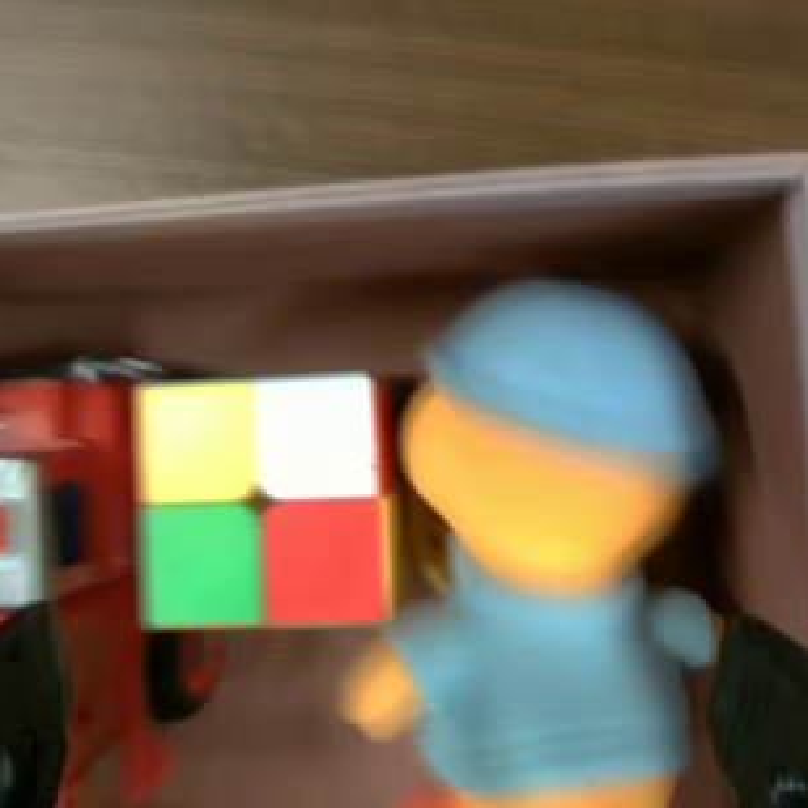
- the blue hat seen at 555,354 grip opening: 1.1 in
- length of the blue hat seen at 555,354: 1.8 in
